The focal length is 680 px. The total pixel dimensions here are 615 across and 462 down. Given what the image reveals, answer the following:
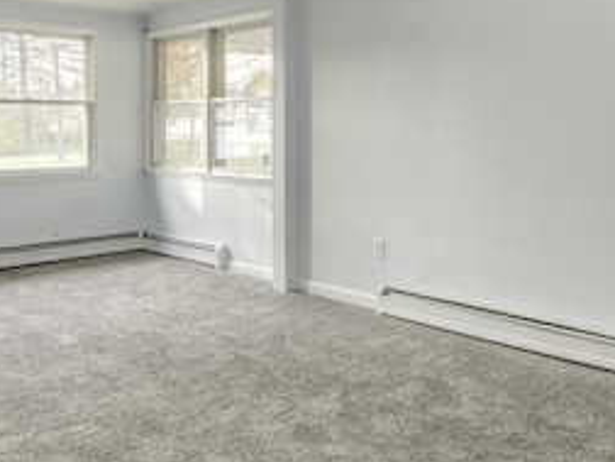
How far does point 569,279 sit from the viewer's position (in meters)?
3.20

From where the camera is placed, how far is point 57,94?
21.0 feet

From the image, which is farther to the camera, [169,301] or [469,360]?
[169,301]

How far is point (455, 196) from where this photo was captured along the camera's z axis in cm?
373

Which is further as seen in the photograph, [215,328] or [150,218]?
[150,218]

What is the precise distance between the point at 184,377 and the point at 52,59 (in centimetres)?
400

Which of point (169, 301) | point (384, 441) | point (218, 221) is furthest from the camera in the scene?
point (218, 221)

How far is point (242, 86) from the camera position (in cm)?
561

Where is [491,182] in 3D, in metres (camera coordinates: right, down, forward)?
(0.98, -0.25, 3.51)

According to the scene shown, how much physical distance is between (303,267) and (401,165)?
1.16 meters

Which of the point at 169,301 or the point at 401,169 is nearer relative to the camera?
the point at 401,169

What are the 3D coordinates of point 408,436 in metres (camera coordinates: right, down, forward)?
(0.39, 0.73, 2.62)

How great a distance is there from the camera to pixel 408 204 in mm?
4031

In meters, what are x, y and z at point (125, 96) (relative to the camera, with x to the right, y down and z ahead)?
(-1.60, -1.27, 6.61)

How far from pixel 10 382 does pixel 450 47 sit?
2.61m

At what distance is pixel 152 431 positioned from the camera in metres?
2.86

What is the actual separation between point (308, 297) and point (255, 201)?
1.04 meters

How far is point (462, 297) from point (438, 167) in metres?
0.73

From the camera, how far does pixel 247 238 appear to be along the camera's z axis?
5.52 metres

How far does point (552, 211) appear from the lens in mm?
3229

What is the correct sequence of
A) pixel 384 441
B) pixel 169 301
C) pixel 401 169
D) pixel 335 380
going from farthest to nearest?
pixel 169 301
pixel 401 169
pixel 335 380
pixel 384 441

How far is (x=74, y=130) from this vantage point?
653 cm

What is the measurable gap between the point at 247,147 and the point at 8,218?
6.69 feet
